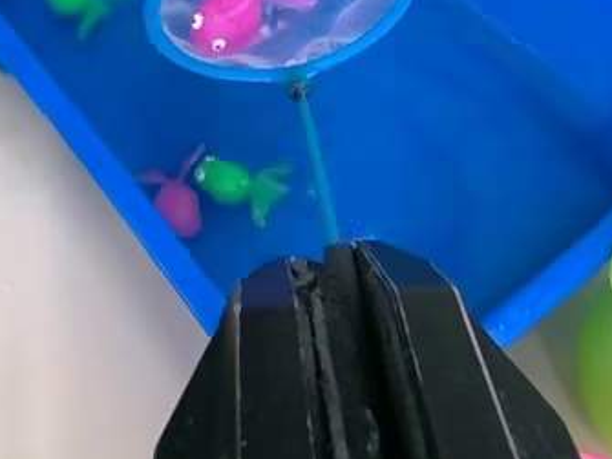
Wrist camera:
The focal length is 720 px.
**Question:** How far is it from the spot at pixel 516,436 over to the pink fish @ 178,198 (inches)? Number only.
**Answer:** 9

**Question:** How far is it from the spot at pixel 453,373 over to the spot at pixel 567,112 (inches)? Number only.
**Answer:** 10

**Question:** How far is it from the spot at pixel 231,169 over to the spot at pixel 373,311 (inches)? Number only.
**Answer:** 8

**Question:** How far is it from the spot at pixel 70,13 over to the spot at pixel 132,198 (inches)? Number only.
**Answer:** 6

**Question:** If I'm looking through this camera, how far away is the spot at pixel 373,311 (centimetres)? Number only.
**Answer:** 8

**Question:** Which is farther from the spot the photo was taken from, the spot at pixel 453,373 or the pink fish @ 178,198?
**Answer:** pink fish @ 178,198

